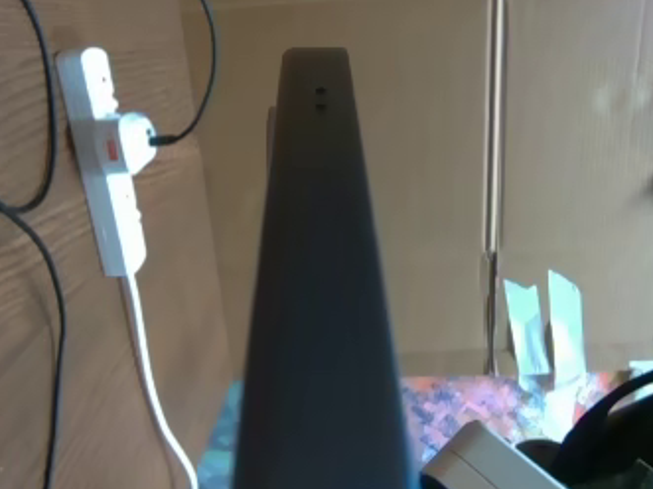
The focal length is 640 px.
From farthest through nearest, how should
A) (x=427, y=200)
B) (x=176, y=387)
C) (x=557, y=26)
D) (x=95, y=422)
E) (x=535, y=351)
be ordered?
(x=535, y=351), (x=427, y=200), (x=557, y=26), (x=176, y=387), (x=95, y=422)

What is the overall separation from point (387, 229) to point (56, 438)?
61.9 cm

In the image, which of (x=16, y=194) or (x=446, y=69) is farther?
(x=446, y=69)

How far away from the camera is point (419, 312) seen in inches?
41.21

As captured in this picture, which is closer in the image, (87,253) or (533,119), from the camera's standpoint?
(87,253)

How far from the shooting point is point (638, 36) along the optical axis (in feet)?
2.934

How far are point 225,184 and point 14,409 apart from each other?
59.1 centimetres

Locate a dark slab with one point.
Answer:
(324,326)

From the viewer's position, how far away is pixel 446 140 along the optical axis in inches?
37.66

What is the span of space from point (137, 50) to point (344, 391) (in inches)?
29.43

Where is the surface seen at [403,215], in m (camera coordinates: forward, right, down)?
(0.995, 0.118, -0.043)

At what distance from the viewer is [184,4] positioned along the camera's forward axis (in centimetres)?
92.2

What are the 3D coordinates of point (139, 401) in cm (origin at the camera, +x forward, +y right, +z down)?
(67.4, -20.0, 16.8)

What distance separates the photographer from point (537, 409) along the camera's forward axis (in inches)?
43.15

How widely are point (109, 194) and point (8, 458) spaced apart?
9.66 inches

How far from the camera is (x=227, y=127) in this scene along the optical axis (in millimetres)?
971

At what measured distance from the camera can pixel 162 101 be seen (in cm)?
81.0

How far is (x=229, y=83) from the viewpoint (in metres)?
0.952
